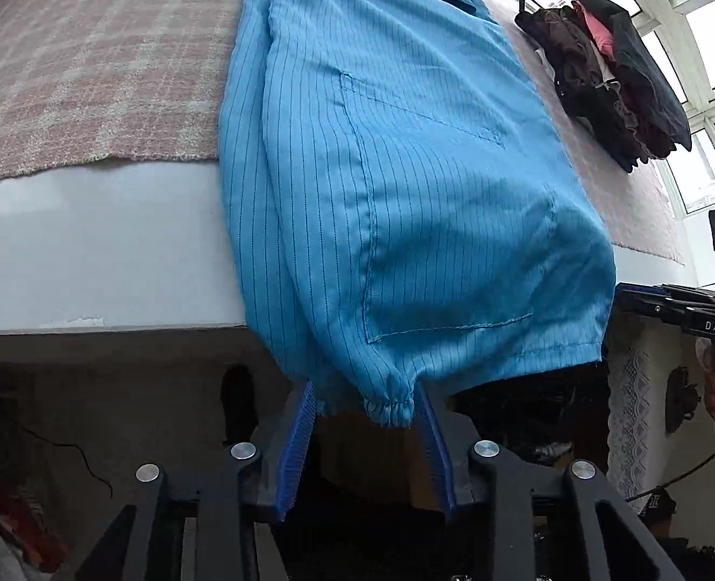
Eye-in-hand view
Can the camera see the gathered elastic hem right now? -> yes
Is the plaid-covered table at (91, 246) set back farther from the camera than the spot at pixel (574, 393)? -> no
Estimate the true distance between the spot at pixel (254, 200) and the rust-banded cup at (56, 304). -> No rust-banded cup in view, so I can't say.
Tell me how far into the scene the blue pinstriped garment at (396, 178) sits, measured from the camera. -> Maybe 16.0 cm.
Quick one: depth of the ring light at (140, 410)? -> I'd need a view that shows the ring light, and this one doesn't.
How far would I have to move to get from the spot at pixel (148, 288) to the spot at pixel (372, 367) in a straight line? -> Close to 10.8 cm.
